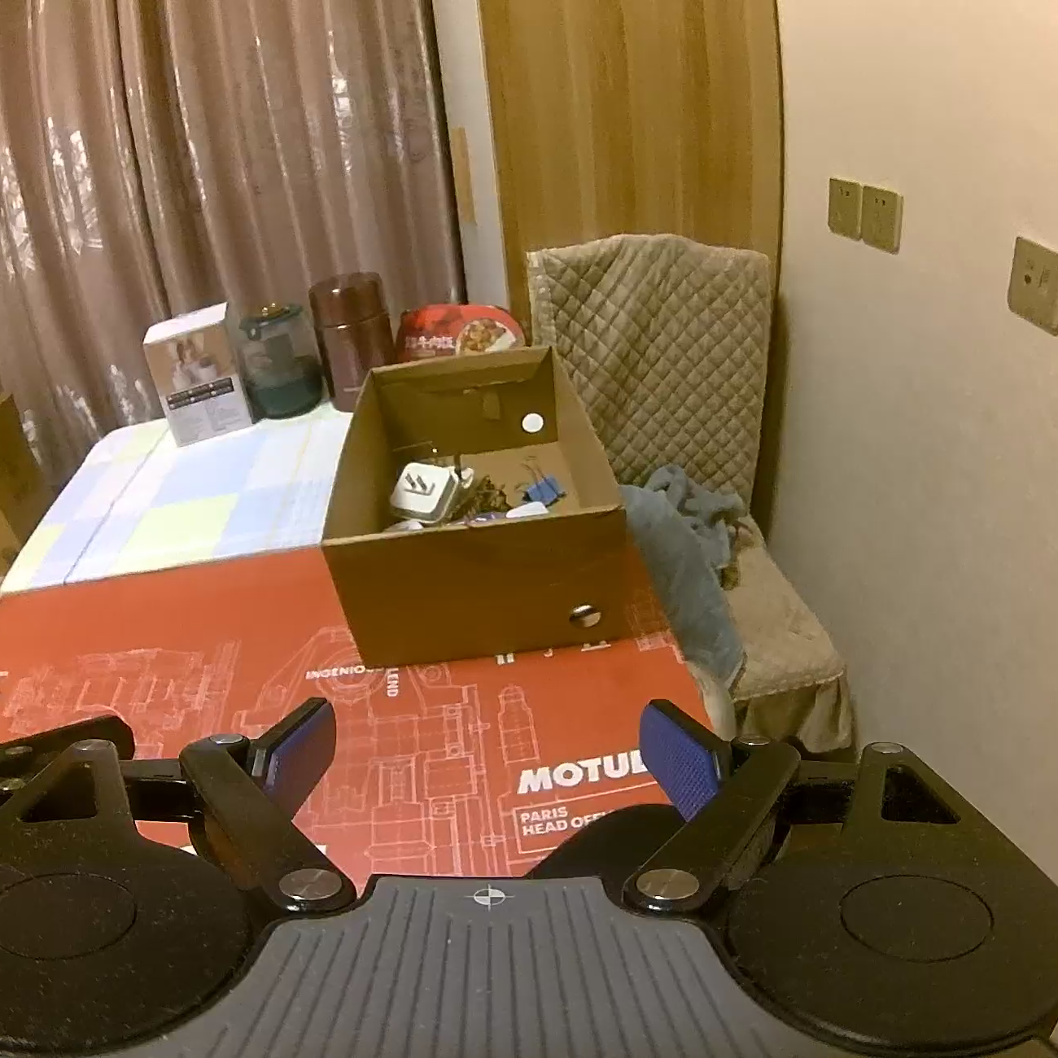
The white plug adapter at column 421, row 493 or the padded chair at column 662, row 351: which one is farther away from the camera?
The padded chair

For the open brown cardboard box at column 491, row 587 and the red printed sheet at column 165, row 636, whose distance to the camera is larger?
The red printed sheet

Quick check: how far is the open brown cardboard box at column 491, row 587 from the white plug adapter at column 421, row 493?
~8.1 inches

i wonder if the white plug adapter at column 421, row 493 is wider than 1.3 inches
(Y/N)
Y

